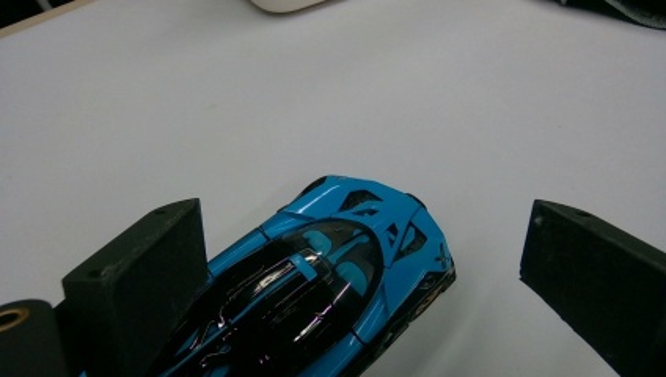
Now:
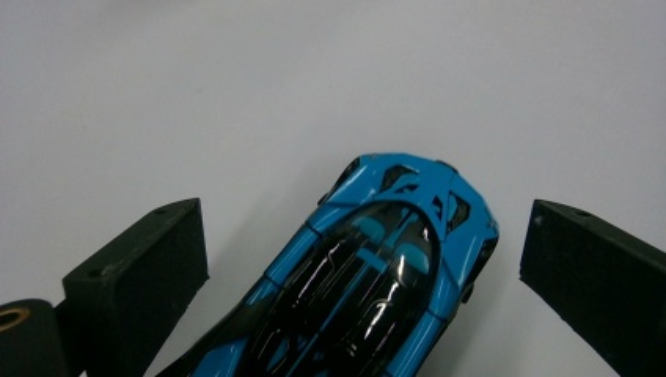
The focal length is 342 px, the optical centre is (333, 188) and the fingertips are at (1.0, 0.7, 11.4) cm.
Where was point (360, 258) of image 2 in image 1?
[293, 264]
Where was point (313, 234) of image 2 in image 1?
[262, 238]
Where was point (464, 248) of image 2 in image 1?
[406, 278]
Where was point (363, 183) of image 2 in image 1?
[325, 200]
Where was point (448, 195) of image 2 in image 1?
[407, 226]
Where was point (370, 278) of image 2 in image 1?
[295, 284]
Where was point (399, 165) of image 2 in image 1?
[365, 190]
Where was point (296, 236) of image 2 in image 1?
[246, 237]
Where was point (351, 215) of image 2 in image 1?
[303, 227]
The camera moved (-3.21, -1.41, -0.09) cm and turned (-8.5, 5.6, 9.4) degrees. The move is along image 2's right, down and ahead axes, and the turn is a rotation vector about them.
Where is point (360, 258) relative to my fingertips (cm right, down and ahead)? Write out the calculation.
In image 1: (293, 264)
Lens distortion: small
With the camera's turn undone = (293, 264) rotated by (8.5, -5.6, -9.4) degrees = (269, 221)
Shift in x = 269 - 360 = -91 px
Pixels from centre = 269 - 333 = -64 px
Depth = (focal length * move right - pixels from centre * move ahead) / shift = (342 * (-3.21) - (-64) * (-0.09)) / (-91) = (-1097.82 - 5.76) / (-91) = -1103.58 / (-91) = 12.1 cm
Right of the camera = (x - centre x) * depth / focal length = (360 - 333) * 12.1 / 342 = 1.0 cm
Down from the camera = (y - centre y) * depth / focal length = (258 - 188) * 12.1 / 342 = 2.5 cm
From the fingertips = (right, down, depth) - fingertips = (1.0, 2.5, 12.1) - (1.0, 0.7, 11.4) = (0.0, 1.8, 0.7) cm
Between the fingers? no
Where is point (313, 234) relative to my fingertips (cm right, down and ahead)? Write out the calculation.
In image 1: (262, 238)
Lens distortion: small
With the camera's turn undone = (262, 238) rotated by (8.5, -5.6, -9.4) degrees = (233, 201)
Shift in x = 233 - 313 = -80 px
Pixels from centre = 233 - 333 = -100 px
Depth = (focal length * move right - pixels from centre * move ahead) / shift = (342 * (-3.21) - (-100) * (-0.09)) / (-80) = (-1097.82 - 9) / (-80) = -1106.82 / (-80) = 13.8 cm
Right of the camera = (x - centre x) * depth / focal length = (313 - 333) * 13.8 / 342 = -0.8 cm
Down from the camera = (y - centre y) * depth / focal length = (234 - 188) * 13.8 / 342 = 1.9 cm
From the fingertips = (right, down, depth) - fingertips = (-0.8, 1.9, 13.8) - (1.0, 0.7, 11.4) = (-1.8, 1.2, 2.4) cm
Between the fingers? no
